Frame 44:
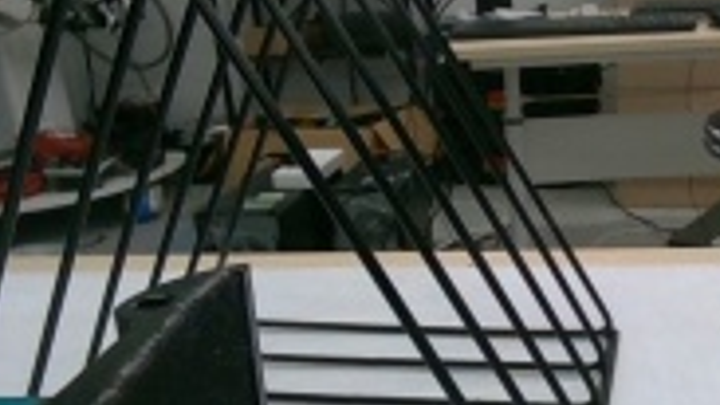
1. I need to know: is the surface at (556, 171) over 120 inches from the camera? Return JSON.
{"result": false}
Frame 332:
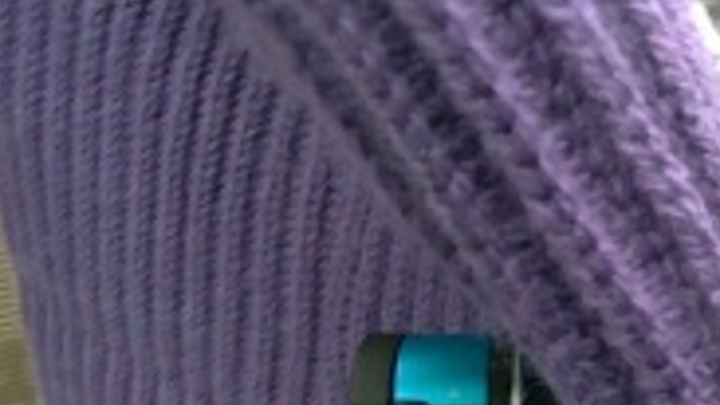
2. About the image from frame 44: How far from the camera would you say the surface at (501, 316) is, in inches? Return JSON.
{"result_in": 15.5}
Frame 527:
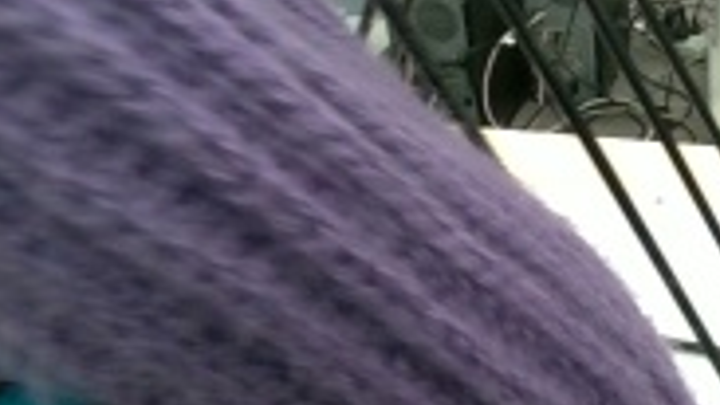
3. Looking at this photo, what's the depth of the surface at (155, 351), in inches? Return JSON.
{"result_in": 3.1}
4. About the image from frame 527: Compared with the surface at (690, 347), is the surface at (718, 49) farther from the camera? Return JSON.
{"result": true}
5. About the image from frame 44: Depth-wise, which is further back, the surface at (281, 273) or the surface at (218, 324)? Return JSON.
{"result": "surface at (281, 273)"}
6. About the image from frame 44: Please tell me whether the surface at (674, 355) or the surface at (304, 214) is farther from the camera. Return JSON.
{"result": "surface at (304, 214)"}
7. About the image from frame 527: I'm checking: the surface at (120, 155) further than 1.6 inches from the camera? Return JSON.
{"result": true}
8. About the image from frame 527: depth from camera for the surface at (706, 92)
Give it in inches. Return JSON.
{"result_in": 65.0}
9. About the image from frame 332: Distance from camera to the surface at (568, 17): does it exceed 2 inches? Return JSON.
{"result": true}
